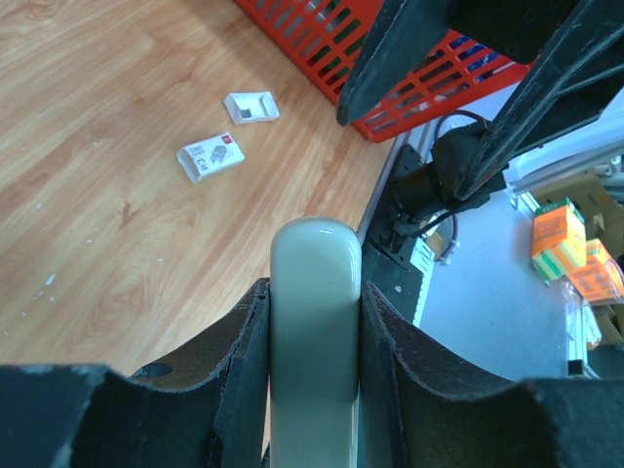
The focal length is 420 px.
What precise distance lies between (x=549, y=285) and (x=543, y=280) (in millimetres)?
23

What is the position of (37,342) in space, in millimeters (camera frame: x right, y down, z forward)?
(-179, 71, 274)

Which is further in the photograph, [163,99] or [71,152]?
[163,99]

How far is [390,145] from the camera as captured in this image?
609 mm

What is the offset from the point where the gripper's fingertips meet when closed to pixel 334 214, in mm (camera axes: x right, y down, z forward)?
(25, -41, 342)

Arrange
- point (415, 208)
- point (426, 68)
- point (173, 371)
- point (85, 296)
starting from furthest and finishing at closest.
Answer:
point (415, 208), point (426, 68), point (85, 296), point (173, 371)

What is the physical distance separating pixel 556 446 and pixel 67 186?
353 mm

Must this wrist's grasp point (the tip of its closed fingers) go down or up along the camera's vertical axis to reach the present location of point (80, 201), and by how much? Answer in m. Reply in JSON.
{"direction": "up", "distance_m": 0.043}

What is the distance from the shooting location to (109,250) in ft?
1.054

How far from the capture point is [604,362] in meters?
3.093

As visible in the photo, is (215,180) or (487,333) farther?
(487,333)

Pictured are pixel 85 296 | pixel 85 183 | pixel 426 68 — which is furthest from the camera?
pixel 426 68

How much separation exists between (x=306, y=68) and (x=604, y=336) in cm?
345.8

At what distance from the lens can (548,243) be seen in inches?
30.72

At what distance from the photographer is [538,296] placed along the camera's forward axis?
29.84 inches

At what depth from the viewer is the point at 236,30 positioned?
485mm

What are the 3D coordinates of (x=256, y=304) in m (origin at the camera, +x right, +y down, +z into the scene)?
(-0.015, 0.019, 0.116)

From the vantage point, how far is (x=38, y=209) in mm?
300

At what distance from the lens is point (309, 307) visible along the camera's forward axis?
12.4cm

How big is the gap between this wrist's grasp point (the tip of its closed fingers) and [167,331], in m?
0.220

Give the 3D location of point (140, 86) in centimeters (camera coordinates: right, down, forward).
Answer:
(-15.5, -13.4, 38.3)

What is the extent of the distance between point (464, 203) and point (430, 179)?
5.1 cm

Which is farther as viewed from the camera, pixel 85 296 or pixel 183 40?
pixel 183 40

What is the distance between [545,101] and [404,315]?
16.09 inches

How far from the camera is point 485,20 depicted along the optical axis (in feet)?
0.538

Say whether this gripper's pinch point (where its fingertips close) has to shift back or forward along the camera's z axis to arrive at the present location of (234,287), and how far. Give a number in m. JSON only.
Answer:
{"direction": "forward", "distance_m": 0.229}
